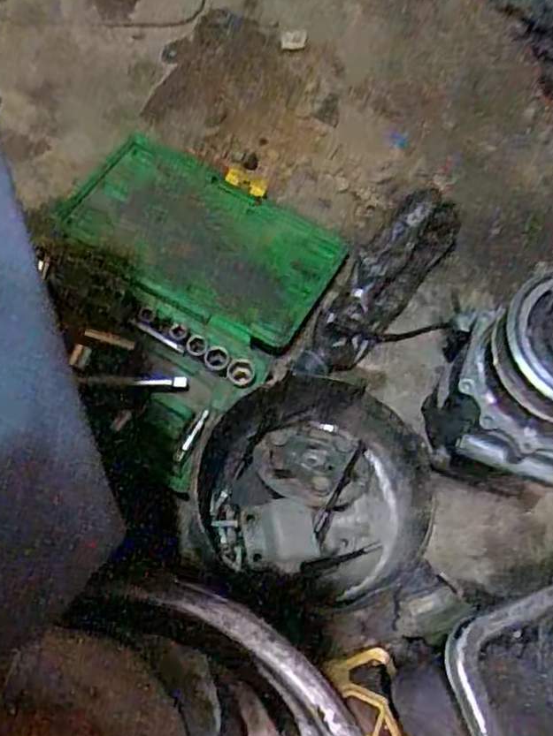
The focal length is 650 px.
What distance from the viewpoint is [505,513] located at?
595 millimetres

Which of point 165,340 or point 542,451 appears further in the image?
point 165,340

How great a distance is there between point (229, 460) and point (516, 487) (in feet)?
0.86

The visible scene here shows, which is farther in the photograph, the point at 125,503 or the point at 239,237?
the point at 239,237

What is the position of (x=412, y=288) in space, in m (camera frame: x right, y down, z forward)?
(0.134, -0.078, 0.658)

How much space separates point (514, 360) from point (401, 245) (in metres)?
0.23

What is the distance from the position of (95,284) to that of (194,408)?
15.0 cm

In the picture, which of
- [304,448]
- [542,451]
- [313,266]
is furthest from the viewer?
[313,266]

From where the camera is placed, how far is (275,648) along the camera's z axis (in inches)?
15.89

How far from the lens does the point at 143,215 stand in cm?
67.0

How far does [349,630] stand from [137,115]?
61.0 cm

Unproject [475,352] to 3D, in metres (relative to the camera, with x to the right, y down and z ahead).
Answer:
(0.154, -0.011, 0.519)

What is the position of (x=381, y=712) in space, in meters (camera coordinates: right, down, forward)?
(0.085, 0.278, 0.515)

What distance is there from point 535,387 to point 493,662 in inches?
8.36

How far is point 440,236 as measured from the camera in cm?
66.2

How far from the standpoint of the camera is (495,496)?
1.967 feet

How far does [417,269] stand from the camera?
2.162ft

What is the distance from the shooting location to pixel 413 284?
0.66 meters

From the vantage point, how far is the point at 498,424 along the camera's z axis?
50.2cm

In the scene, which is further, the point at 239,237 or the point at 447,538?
the point at 239,237

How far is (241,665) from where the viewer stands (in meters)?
0.43

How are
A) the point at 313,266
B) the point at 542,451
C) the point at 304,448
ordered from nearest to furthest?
the point at 542,451 < the point at 304,448 < the point at 313,266

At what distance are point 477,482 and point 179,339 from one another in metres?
0.30
